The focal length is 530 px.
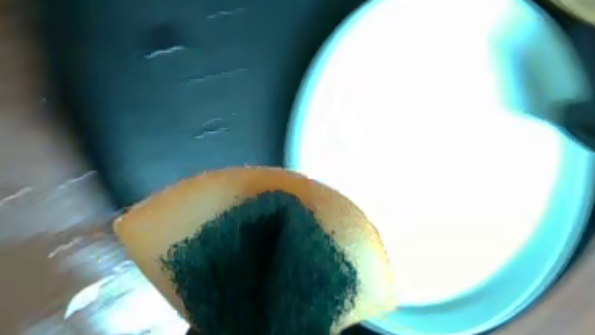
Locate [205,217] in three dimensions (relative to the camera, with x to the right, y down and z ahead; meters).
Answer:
(-0.014, 0.008, 0.082)

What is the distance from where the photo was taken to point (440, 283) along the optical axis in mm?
309

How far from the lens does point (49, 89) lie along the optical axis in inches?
8.64

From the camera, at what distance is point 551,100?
0.324m

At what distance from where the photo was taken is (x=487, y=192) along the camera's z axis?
0.318m

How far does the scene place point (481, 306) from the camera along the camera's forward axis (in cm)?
31.8

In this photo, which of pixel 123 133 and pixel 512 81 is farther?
pixel 512 81

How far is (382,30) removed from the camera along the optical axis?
278 millimetres

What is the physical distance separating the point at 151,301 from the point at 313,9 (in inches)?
6.35

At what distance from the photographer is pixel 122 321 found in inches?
9.56

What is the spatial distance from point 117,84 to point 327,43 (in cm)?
10.6

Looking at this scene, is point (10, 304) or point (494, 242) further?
point (494, 242)

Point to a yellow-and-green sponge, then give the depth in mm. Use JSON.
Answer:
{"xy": [259, 253], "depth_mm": 79}

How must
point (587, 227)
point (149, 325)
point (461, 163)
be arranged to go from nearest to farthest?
point (149, 325) < point (461, 163) < point (587, 227)

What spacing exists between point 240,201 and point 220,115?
0.171m

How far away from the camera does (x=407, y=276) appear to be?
11.78 inches

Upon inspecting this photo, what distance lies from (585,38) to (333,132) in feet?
0.584

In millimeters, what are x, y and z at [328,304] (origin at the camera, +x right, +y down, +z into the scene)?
(4, 20, 79)
